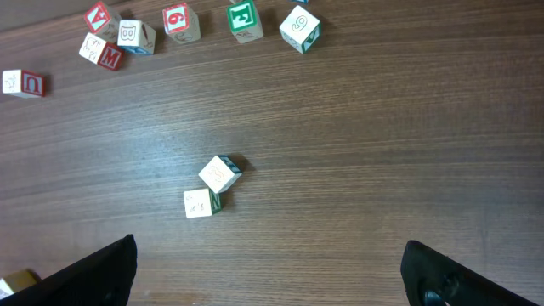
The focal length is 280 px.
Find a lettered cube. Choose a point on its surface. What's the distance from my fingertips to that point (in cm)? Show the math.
Where the fingertips would meet: at (268, 253), depth ≈ 9.5 cm
Lettered cube: at (23, 83), depth ≈ 35.4 cm
Forward = object depth - fingertip depth = 35.4 - 9.5 = 25.9 cm
Right of the fingertips ≈ -31.8 cm
Down from the fingertips ≈ -12.4 cm
Distance = sqrt(forward^2 + right^2 + down^2) = sqrt(25.9^2 + (-31.8)^2 + (-12.4)^2) = 42.8 cm
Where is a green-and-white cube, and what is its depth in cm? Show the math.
Location: (242, 14)
Edges: (230, 26), (258, 17)
Apparent size = sqrt((258 - 230)^2 + (26 - 17)^2) = 29 px
Actual size ≈ 3.2 cm
Distance from the camera = focal length * actual size / apparent size = 280 * 3.2 / 29 = 30.9 cm
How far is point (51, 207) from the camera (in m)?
0.37
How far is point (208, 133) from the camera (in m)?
0.33
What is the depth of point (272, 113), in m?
0.31
